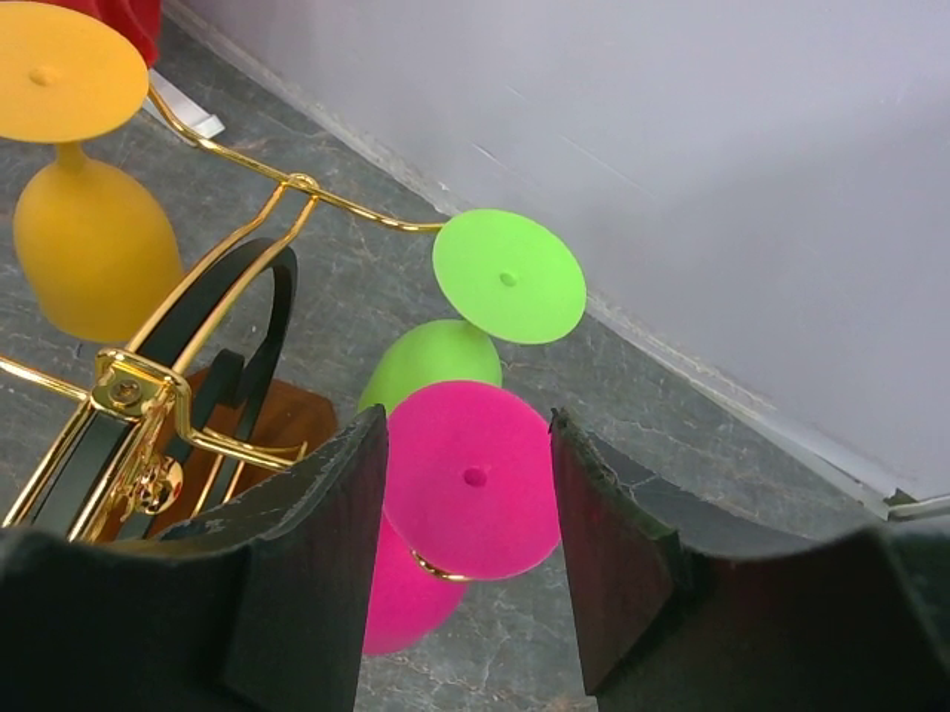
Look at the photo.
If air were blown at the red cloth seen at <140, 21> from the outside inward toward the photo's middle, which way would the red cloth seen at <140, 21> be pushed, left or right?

right

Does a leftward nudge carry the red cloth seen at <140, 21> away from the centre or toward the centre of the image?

away from the centre

